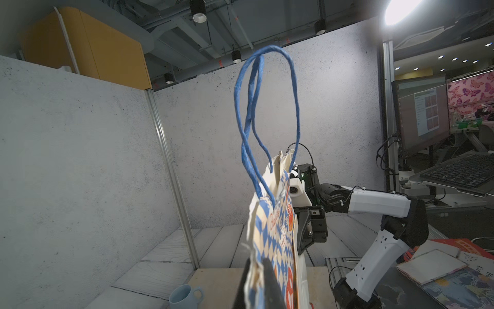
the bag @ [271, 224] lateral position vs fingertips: right 1.4 centimetres
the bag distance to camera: 12.6 centimetres
